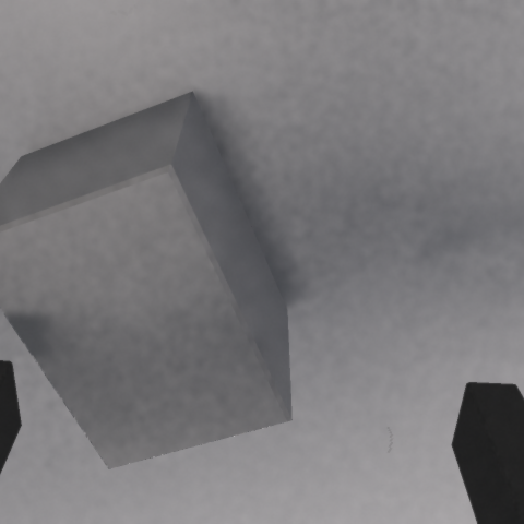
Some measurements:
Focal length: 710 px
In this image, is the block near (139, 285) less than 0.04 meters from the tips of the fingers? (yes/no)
Yes
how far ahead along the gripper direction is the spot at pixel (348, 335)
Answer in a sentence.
The approach depth from the fingertips to the spot at pixel (348, 335) is about 5 centimeters.
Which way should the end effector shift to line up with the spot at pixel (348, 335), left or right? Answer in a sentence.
To grasp the spot at pixel (348, 335), the jaws have to slide right.
